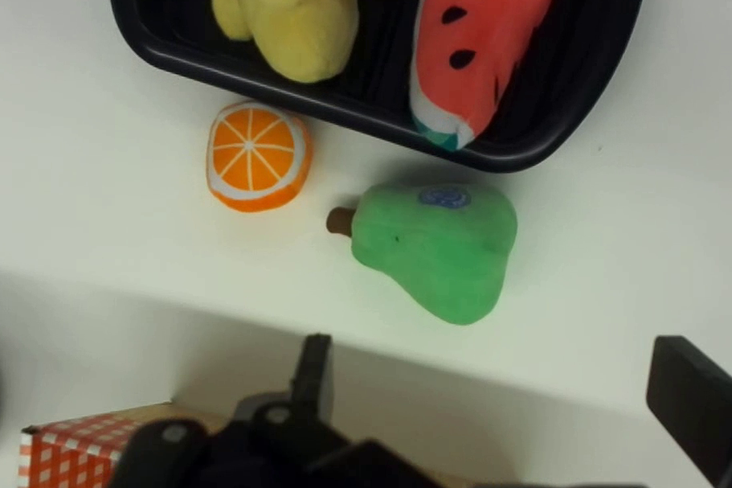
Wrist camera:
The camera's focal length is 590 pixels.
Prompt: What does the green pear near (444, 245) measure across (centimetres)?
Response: 7.8 cm

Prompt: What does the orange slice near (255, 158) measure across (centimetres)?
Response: 5.2 cm

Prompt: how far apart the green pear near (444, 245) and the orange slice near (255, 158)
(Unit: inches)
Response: 4.1 in

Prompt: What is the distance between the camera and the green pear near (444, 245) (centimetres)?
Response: 26.7 cm

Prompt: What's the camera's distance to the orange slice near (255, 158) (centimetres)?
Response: 28.9 cm

